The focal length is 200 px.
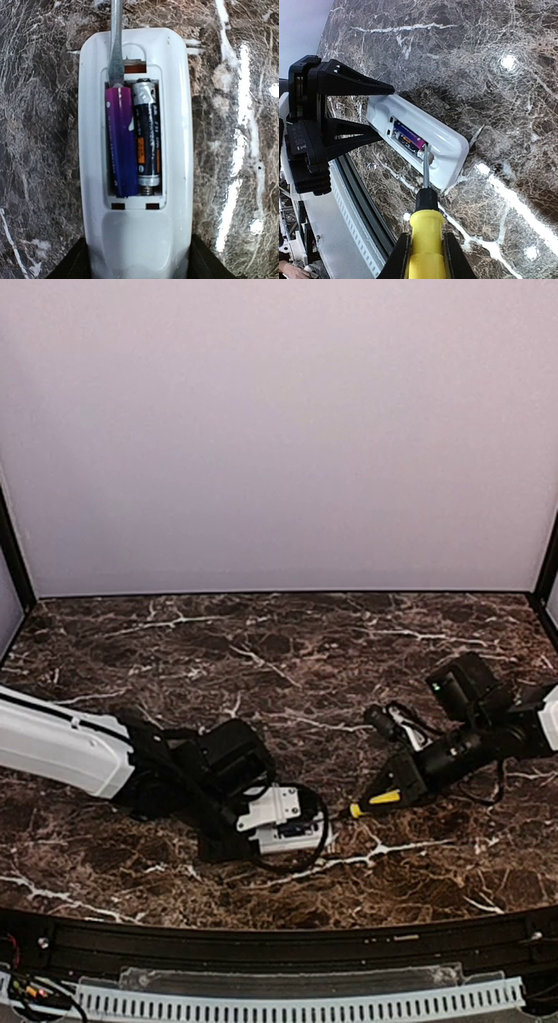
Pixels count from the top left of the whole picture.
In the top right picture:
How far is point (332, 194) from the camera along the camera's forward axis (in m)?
0.40

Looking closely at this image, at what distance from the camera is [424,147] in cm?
16.3

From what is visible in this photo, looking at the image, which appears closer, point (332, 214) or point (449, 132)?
point (449, 132)

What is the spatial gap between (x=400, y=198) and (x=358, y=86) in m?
0.13

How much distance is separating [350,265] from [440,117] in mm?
388

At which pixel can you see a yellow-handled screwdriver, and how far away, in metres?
[427, 233], 0.086 metres

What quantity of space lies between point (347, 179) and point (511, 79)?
0.31 metres

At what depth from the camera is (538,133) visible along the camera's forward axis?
0.12m

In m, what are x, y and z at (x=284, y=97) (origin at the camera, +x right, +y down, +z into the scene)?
(-0.113, -0.035, 0.140)

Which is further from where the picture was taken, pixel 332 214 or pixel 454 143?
pixel 332 214

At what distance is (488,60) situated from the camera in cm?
14.1

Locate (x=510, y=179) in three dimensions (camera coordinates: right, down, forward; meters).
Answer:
(0.065, 0.029, 0.130)

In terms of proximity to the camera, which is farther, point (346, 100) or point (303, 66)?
point (346, 100)

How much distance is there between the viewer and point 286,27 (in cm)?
47.1

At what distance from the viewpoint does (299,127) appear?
12.3cm

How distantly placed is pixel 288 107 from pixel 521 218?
0.684 ft

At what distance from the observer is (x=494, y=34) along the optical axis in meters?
0.13

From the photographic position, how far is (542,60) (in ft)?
0.36
